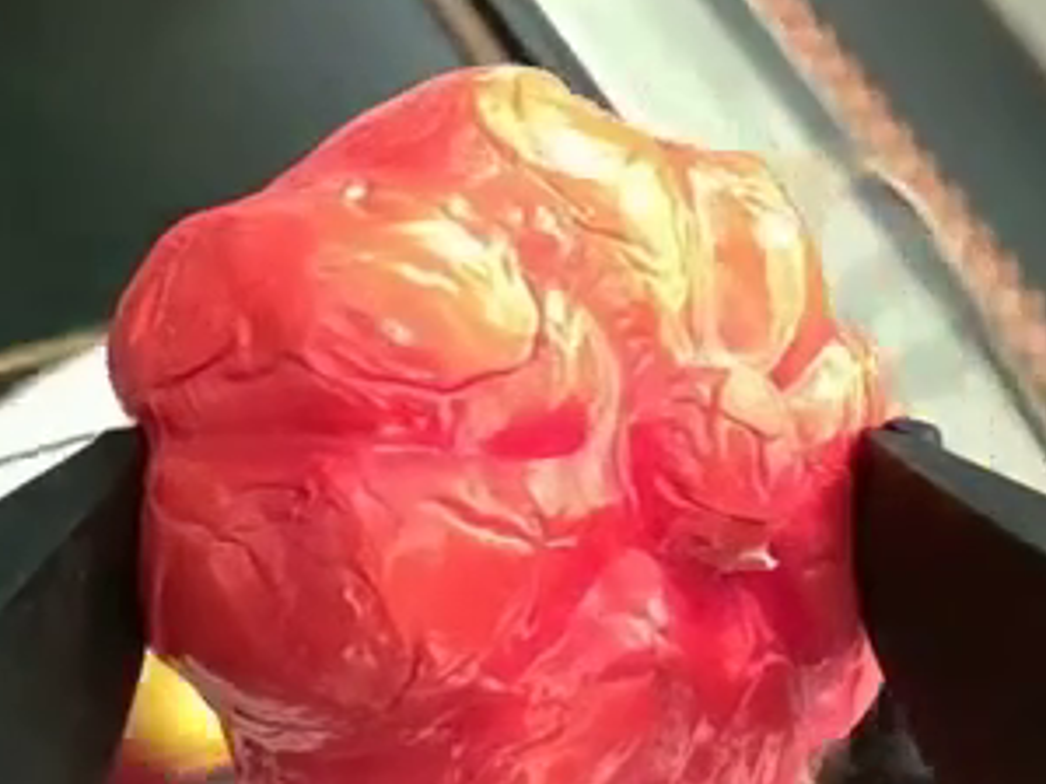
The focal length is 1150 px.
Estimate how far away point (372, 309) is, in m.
0.091
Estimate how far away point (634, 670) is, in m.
0.097
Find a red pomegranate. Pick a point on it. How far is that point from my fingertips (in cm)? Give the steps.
Where the fingertips would meet: pixel (534, 490), depth ≈ 10.9 cm
Red pomegranate: pixel (498, 463), depth ≈ 9.4 cm
Ahead = object depth − fingertip depth = 9.4 − 10.9 = -1.5 cm
Right of the fingertips ≈ -0.4 cm
Down from the fingertips ≈ -0.5 cm
Total distance = √(ahead² + right² + down²) = √((-1.5)² + (-0.4)² + (-0.5)²) = 1.6 cm
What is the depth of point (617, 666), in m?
0.096
